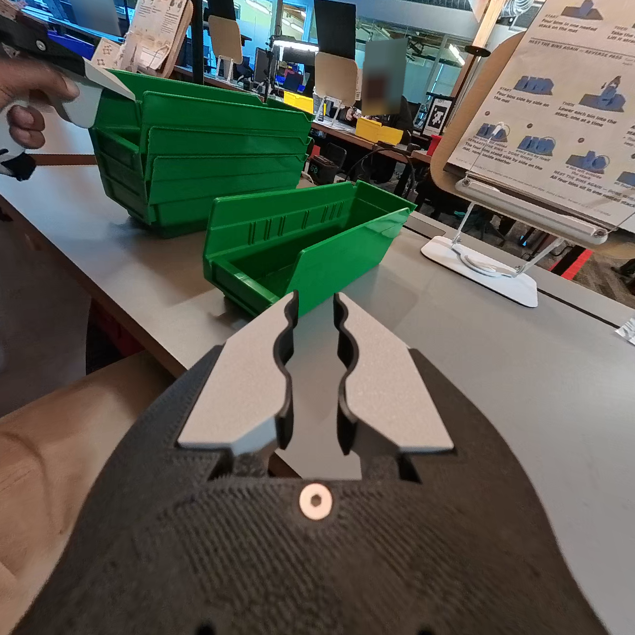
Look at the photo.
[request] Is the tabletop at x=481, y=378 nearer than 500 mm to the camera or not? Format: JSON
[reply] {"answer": true}
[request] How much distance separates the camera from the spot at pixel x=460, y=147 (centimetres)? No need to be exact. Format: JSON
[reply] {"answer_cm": 43}
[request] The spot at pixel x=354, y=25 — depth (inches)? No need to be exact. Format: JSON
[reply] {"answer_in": 58}
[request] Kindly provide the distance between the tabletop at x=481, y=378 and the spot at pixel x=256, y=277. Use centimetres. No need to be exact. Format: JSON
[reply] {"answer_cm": 29}
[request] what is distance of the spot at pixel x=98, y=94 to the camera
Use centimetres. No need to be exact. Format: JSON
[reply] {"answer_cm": 28}
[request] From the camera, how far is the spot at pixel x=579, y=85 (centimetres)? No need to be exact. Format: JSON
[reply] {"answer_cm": 37}
